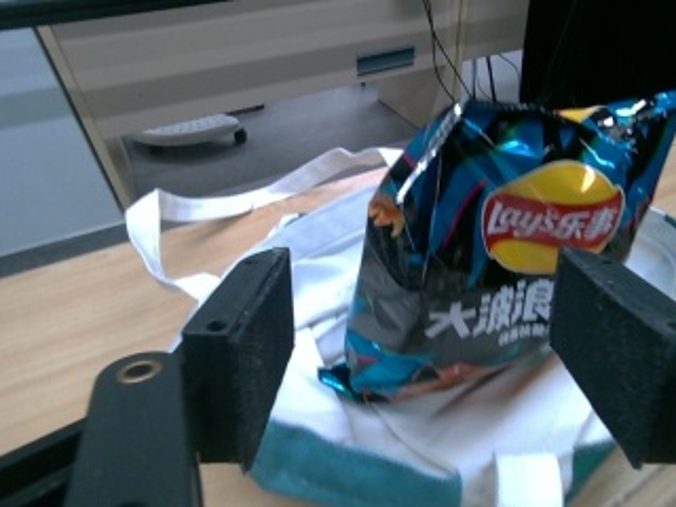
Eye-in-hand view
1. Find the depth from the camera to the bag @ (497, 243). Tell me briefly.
7.3 in.
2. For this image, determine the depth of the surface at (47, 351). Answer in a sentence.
I'd estimate 14.2 in.
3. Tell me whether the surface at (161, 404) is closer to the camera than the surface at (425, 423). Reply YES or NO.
YES
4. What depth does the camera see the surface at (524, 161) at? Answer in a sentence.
It's 6.7 in away.
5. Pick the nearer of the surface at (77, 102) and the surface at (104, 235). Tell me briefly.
The surface at (77, 102).
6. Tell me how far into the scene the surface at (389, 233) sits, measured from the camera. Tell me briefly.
Looks like 7.6 in.
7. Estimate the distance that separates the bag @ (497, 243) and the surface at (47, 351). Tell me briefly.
Just about 13.4 in.
